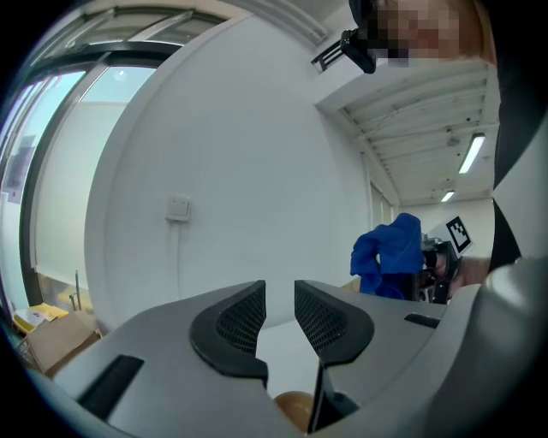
Say how far the spot at x=182, y=250 is from the spot at x=374, y=205. [mm] No need to be exact. Write numbers in words.
Answer:
three thousand one hundred nineteen millimetres
If you measured from the camera, how much farther would the spot at x=374, y=205 be than the spot at x=208, y=179? [mm] No need to be exact. Write numbers in words.
Answer:
one thousand eight hundred seventy-eight millimetres
please estimate depth for the spot at x=346, y=165
[mm] No need to be exact. Write numbers in words.
Answer:
one thousand two hundred twenty-three millimetres
